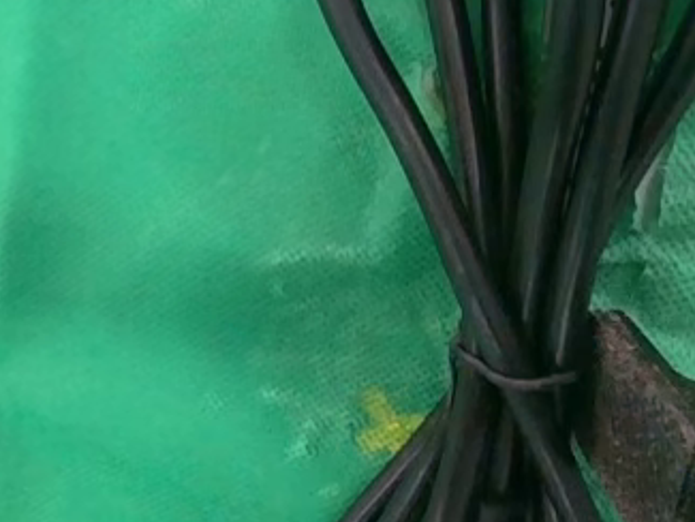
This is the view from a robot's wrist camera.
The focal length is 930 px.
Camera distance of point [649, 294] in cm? 16.8
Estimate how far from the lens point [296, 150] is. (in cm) 17.4
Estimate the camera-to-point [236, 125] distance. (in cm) 17.4
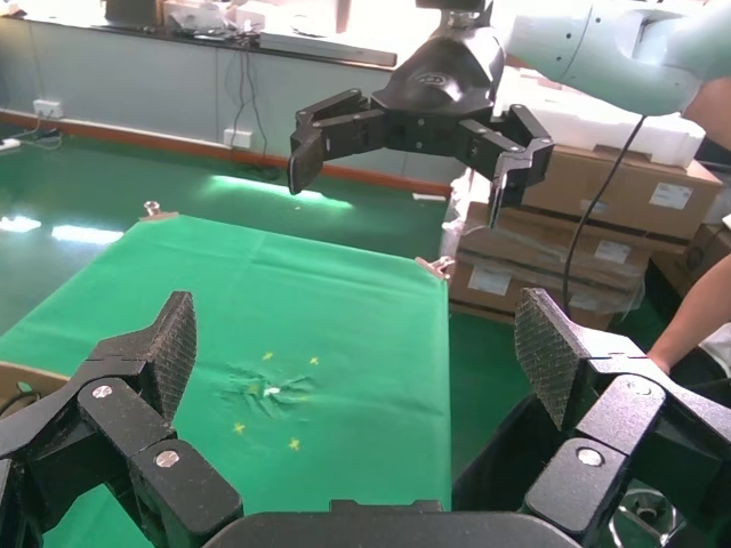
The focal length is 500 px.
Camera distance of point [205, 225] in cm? 96.5
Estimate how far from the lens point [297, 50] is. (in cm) 274.8
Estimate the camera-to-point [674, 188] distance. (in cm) 169.7
